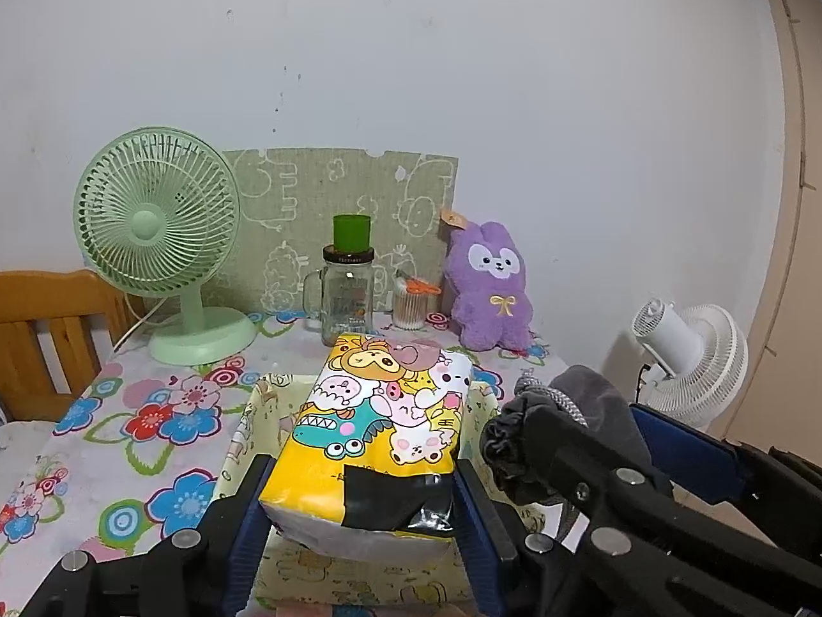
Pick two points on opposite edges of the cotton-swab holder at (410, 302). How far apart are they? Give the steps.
True size ≈ 6.5 cm
Opposite edges: (392, 297), (430, 311)
Apparent size = √((430 − 392)² + (311 − 297)²) = 40 px
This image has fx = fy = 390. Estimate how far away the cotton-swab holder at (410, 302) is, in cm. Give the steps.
Depth = focal length × true size / apparent size = 390 × 6.5 / 40 = 63.4 cm
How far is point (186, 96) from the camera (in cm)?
48.4
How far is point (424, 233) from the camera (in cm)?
64.4
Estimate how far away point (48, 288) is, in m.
0.578
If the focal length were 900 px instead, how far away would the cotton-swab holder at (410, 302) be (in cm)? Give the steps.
Depth = focal length × true size / apparent size = 900 × 6.5 / 40 = 146.2 cm
